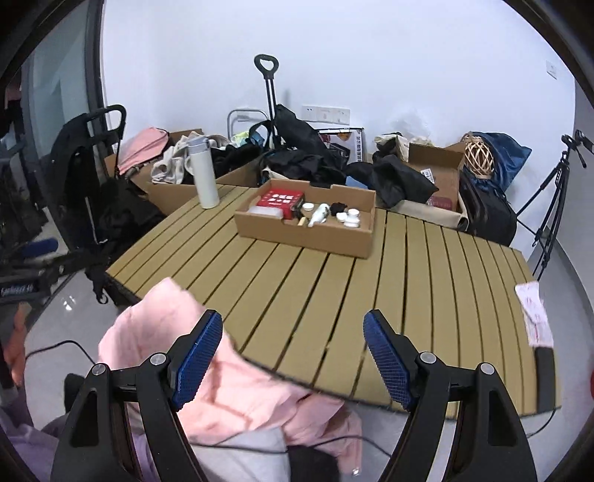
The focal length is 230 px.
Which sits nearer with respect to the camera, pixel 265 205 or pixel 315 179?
pixel 265 205

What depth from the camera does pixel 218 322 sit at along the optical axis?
0.109 metres

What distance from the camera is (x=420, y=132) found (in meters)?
0.841

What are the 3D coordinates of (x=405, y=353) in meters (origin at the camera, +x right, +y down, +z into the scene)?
(0.045, 0.040, 0.076)

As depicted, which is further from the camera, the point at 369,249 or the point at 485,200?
the point at 485,200

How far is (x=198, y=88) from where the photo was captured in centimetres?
110.8

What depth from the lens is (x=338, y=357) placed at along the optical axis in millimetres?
312

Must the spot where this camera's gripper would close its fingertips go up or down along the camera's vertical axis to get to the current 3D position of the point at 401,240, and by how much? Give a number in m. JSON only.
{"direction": "up", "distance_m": 0.064}

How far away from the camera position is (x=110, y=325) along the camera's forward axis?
0.849 meters

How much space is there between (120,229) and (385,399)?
1.020m

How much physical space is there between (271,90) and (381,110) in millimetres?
513

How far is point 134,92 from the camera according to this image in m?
1.110

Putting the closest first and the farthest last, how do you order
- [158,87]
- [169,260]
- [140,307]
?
[140,307] < [169,260] < [158,87]

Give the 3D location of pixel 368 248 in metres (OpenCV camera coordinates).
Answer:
(0.153, -0.006, 0.446)

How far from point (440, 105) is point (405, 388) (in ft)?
3.814

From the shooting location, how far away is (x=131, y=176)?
1072 millimetres

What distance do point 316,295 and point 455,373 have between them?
34.5cm

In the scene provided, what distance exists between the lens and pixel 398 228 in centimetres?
55.9

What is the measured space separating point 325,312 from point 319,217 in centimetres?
26.2

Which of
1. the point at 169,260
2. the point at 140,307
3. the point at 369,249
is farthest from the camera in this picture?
the point at 169,260

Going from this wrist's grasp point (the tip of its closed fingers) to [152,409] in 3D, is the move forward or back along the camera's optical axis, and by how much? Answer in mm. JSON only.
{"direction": "back", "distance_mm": 82}

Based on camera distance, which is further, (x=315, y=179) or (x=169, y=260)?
(x=315, y=179)

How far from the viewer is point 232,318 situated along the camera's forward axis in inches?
14.54

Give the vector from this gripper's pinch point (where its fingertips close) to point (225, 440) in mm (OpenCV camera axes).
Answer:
(-81, 188, 64)

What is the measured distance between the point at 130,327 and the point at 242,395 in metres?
0.222

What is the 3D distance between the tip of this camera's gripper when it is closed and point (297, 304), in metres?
0.266

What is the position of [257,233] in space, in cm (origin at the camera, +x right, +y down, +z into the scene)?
(-8.3, -4.2, 52.3)
